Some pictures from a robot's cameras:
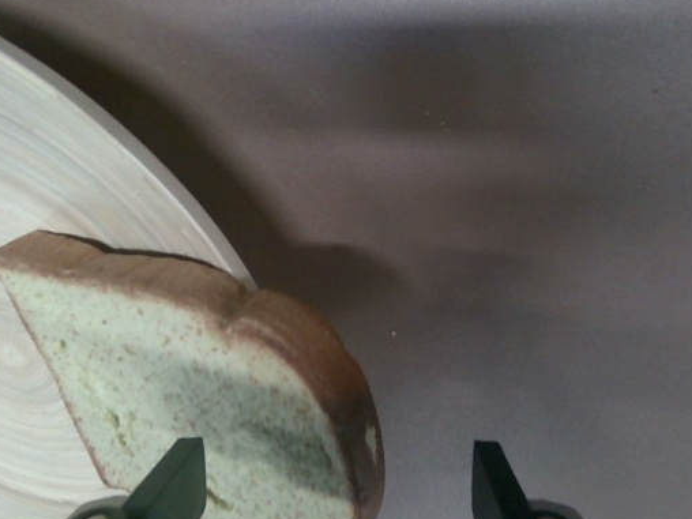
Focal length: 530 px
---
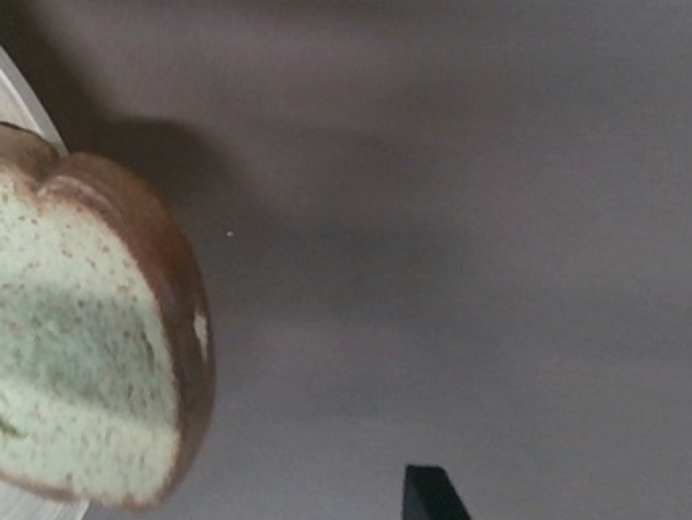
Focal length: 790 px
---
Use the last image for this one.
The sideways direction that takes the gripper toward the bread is left.
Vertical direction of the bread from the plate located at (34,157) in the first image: down
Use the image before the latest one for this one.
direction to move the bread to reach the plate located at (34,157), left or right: left
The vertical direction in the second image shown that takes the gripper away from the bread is down.
